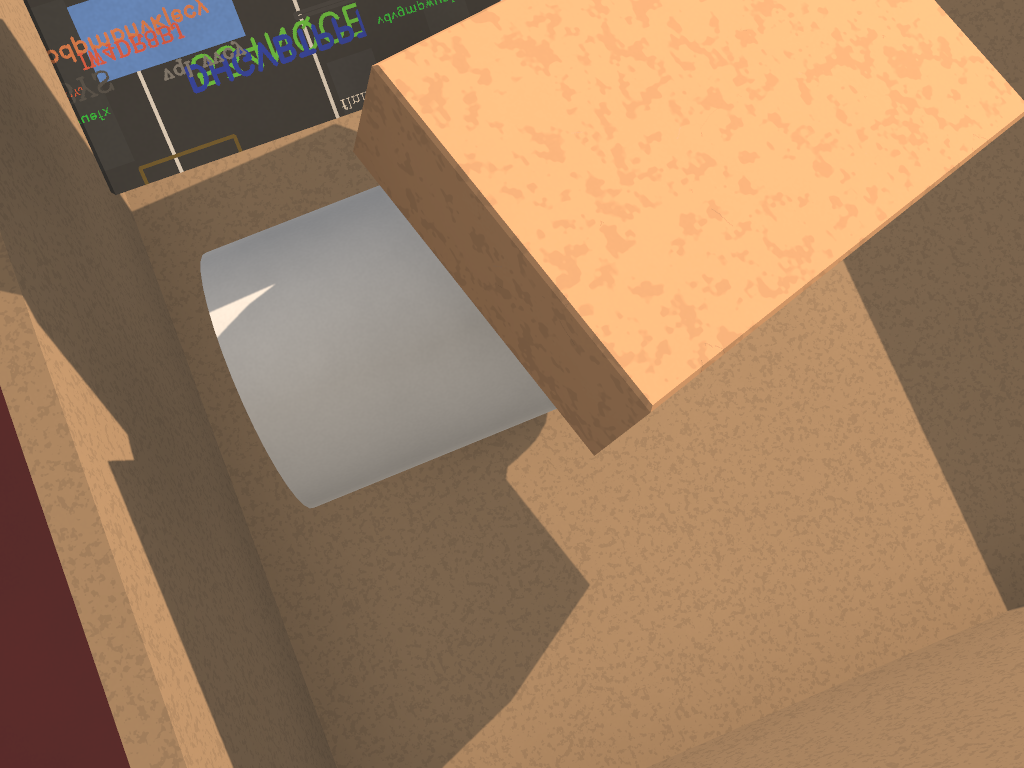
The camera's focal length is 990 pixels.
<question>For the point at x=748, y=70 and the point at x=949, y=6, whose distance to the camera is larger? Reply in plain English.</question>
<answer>Farther: the point at x=949, y=6</answer>
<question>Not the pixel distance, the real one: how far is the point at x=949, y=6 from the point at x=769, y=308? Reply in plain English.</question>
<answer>Estimated: 224mm.</answer>
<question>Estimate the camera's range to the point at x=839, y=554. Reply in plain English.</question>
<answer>Close to 321mm.</answer>
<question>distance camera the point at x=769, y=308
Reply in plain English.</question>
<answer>Roughly 190mm.</answer>
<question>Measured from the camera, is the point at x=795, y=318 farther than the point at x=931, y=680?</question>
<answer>Yes.</answer>
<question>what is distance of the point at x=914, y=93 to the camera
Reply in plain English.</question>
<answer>Estimated at 220mm.</answer>
